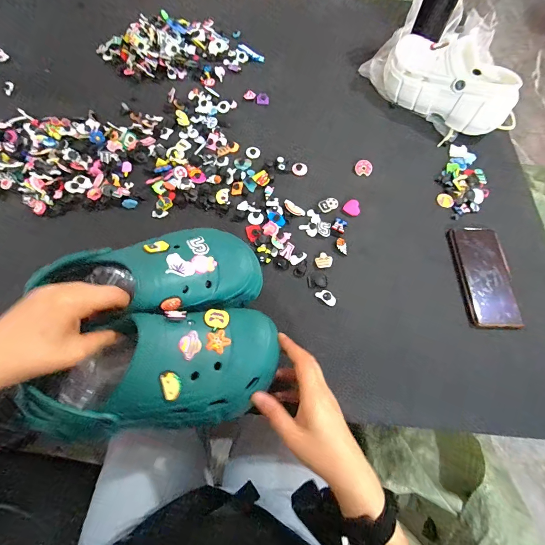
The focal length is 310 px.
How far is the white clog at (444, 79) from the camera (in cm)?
57.7
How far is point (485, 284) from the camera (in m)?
0.460
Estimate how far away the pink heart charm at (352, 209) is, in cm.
51.1
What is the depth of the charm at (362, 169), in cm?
55.1
